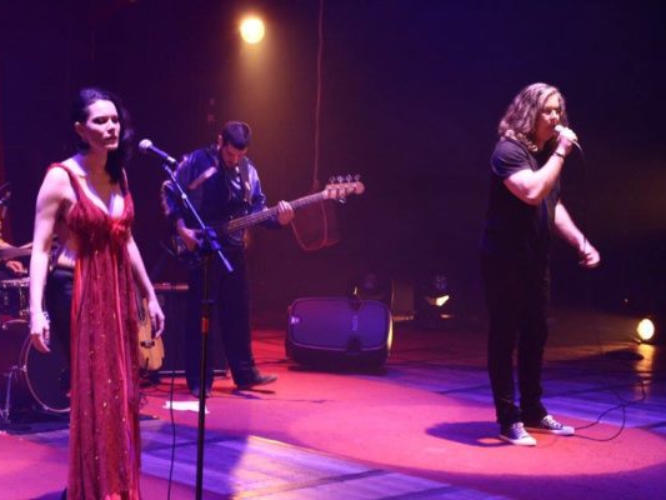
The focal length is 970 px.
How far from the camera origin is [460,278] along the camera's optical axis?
11.3 m

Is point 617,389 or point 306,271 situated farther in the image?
point 306,271

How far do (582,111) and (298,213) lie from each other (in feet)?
10.7

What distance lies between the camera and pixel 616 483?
4244 mm

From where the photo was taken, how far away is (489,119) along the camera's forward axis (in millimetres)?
11059

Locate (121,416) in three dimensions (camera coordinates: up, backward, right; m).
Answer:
(-0.58, -3.39, -0.74)

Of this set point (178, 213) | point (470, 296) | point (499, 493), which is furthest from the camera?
point (470, 296)

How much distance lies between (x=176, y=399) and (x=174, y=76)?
4136mm

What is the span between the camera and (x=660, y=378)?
289 inches

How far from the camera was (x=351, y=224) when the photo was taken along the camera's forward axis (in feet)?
39.9

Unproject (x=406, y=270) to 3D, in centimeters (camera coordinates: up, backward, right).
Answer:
(-26, -1213, 92)

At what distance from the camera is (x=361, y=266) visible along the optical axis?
12.1m

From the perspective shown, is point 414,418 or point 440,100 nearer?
point 414,418

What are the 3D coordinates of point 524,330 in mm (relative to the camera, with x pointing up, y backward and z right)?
(-427, -5152, 1012)

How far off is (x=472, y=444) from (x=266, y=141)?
7.21m

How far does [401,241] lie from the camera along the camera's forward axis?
39.6 ft

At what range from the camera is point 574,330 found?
34.6ft

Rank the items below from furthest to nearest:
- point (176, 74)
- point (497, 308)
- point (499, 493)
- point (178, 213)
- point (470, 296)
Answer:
point (470, 296) > point (176, 74) > point (178, 213) > point (497, 308) > point (499, 493)

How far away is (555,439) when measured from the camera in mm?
5087

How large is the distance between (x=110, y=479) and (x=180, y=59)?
6645 mm

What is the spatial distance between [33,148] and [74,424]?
5.58 metres

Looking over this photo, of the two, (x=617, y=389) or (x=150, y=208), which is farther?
(x=150, y=208)

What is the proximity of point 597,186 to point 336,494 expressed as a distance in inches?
294
